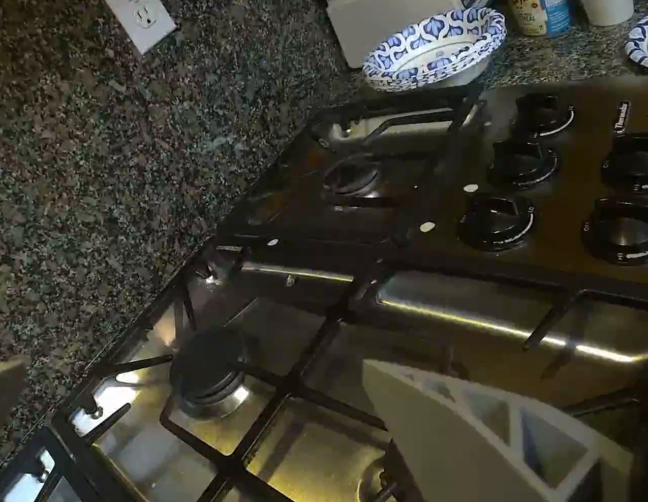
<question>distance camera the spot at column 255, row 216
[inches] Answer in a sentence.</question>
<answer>The distance between the lens and the spot at column 255, row 216 is 23.6 in.</answer>
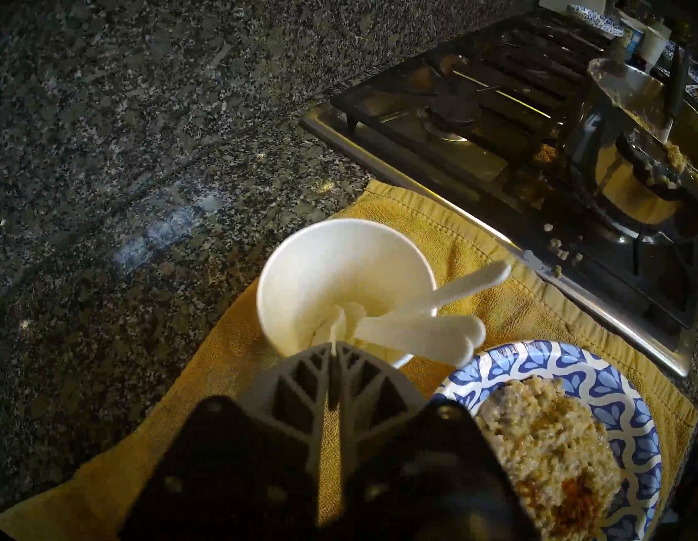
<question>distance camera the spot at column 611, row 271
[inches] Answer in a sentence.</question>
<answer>The distance between the lens and the spot at column 611, row 271 is 10.2 in.</answer>
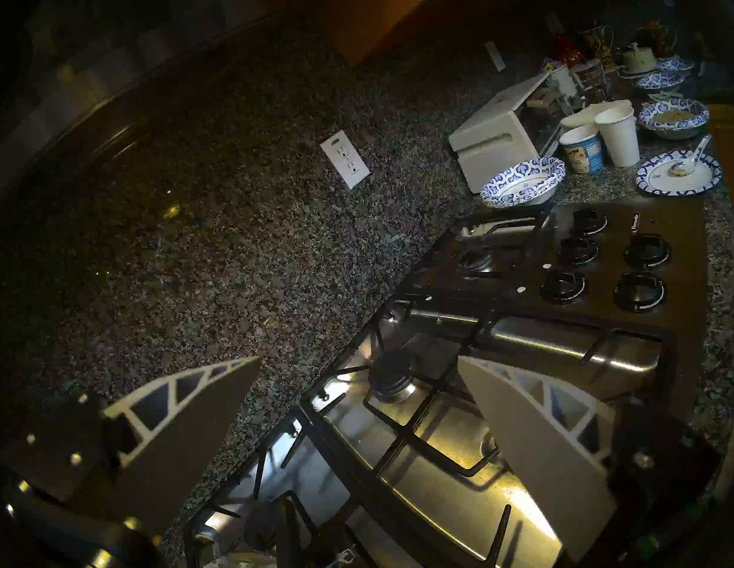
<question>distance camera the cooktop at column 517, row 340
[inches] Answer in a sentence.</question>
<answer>The distance between the lens and the cooktop at column 517, row 340 is 15.1 in.</answer>
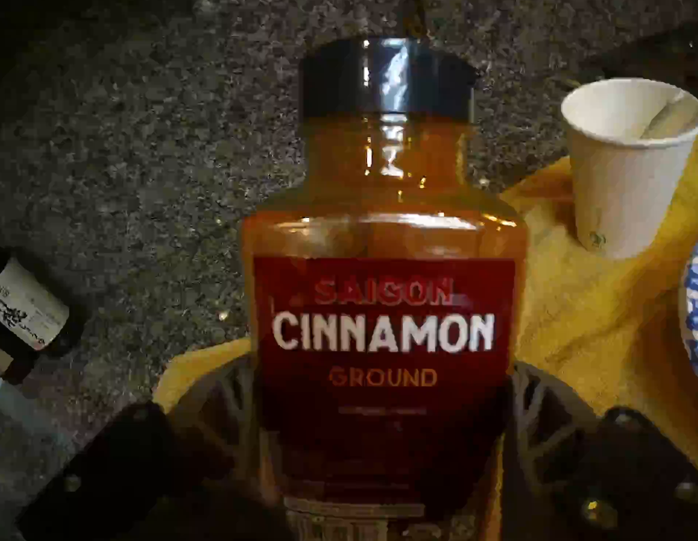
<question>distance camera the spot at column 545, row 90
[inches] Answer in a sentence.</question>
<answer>The distance between the lens and the spot at column 545, row 90 is 17.4 in.</answer>
